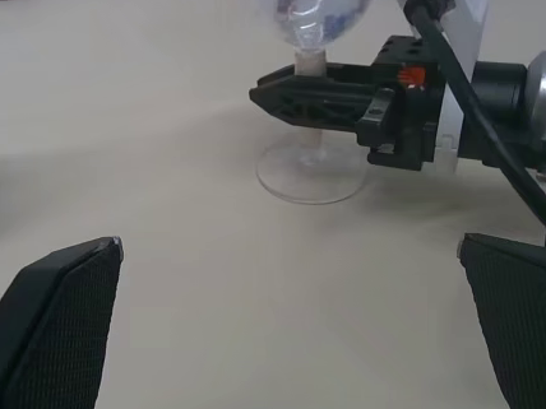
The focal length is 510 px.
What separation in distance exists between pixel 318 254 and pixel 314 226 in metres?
0.020

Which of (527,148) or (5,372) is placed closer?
(5,372)

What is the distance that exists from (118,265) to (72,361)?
29 mm

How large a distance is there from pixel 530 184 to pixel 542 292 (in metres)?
0.113

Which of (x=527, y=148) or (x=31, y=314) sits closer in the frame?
(x=31, y=314)

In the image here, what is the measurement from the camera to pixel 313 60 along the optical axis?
255 mm

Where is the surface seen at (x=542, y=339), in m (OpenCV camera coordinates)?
(0.041, 0.020, 0.076)

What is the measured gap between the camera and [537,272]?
7.8cm

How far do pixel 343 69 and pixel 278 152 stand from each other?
0.071 meters

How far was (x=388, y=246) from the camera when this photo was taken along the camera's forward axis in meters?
0.258

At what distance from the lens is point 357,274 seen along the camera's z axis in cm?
24.3

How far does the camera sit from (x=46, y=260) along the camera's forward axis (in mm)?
81

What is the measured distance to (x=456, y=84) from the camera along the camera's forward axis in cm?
18.6

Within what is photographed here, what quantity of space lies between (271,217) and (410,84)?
97 mm

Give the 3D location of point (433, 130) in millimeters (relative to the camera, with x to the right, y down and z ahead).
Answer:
(73, -34, 231)

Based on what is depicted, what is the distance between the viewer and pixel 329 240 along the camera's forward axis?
26.0 centimetres

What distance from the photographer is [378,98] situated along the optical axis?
0.762ft

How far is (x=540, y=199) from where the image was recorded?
0.574ft

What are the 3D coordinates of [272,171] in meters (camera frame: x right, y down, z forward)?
(-0.001, -0.019, 0.295)
